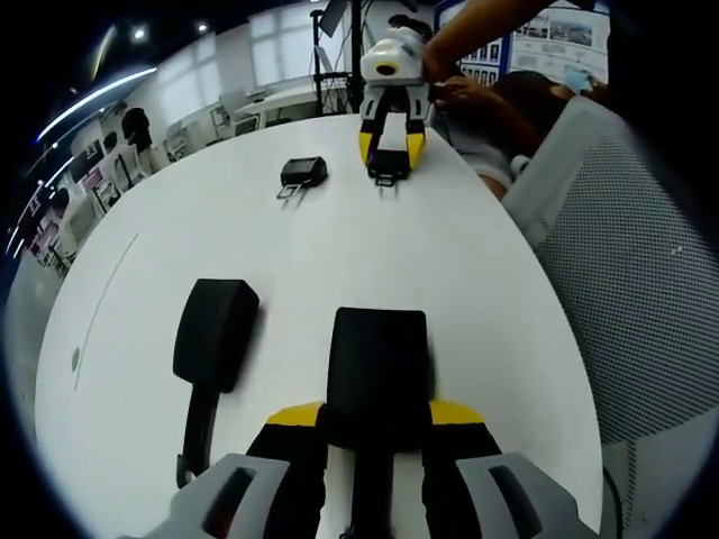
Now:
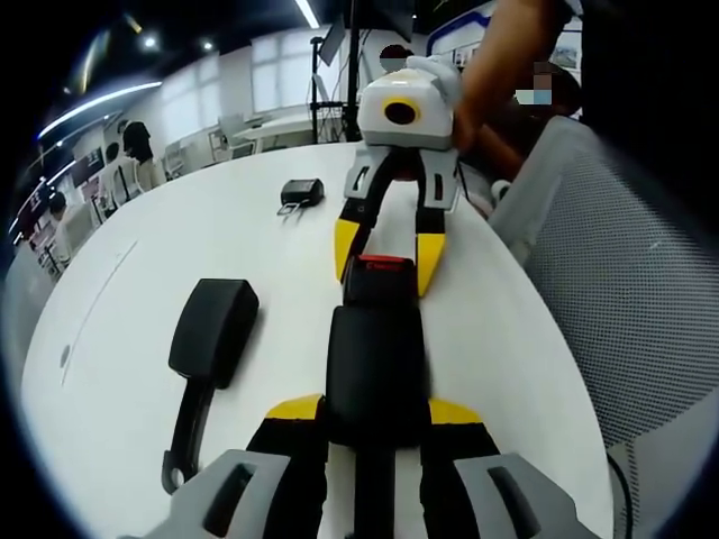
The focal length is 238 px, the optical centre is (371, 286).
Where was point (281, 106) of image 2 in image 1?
[284, 78]
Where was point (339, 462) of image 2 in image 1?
[340, 464]
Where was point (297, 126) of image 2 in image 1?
[300, 98]
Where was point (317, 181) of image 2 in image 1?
[319, 159]
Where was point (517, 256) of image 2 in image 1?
[532, 240]
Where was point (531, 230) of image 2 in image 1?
[549, 213]
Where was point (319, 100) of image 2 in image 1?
[322, 71]
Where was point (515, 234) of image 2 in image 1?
[531, 215]
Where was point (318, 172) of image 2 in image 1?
[320, 149]
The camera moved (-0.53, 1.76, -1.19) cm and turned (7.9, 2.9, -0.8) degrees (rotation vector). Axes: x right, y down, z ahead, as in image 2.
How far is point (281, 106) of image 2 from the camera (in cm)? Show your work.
In image 1: (284, 78)
Lens distortion: too large to triangulate
Estimated depth ~ 273.2 cm
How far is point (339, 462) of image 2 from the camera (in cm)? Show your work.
In image 1: (340, 464)
Lens distortion: too large to triangulate
Estimated depth ~ 9.7 cm
